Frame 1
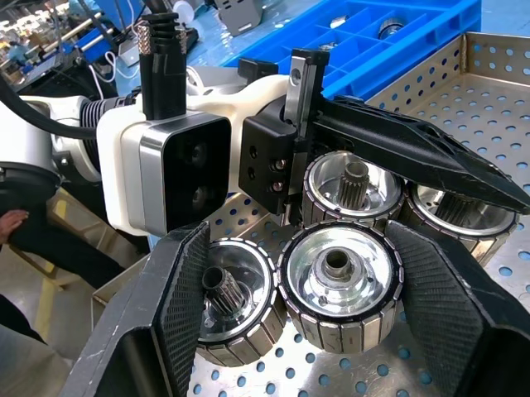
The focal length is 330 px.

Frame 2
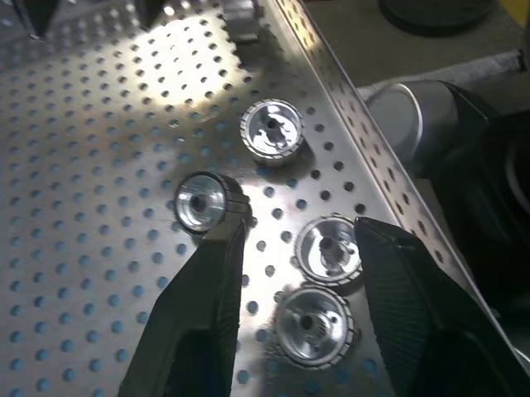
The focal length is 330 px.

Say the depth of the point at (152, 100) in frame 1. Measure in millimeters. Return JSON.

{"value_mm": 100}

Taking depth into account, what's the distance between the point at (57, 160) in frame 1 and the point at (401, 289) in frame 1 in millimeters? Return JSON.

{"value_mm": 226}

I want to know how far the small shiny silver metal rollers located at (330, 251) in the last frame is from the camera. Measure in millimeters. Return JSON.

{"value_mm": 172}

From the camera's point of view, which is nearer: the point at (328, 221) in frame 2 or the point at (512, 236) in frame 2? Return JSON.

{"value": "point at (328, 221) in frame 2"}

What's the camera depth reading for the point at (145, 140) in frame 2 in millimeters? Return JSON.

{"value_mm": 228}

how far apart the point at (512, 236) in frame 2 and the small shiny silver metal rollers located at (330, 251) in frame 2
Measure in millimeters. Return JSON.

{"value_mm": 145}

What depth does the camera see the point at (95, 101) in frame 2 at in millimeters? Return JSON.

{"value_mm": 253}

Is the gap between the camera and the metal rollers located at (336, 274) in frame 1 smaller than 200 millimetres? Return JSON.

{"value": true}

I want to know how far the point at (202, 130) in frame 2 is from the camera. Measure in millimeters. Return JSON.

{"value_mm": 224}

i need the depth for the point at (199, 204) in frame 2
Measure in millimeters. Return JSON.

{"value_mm": 177}

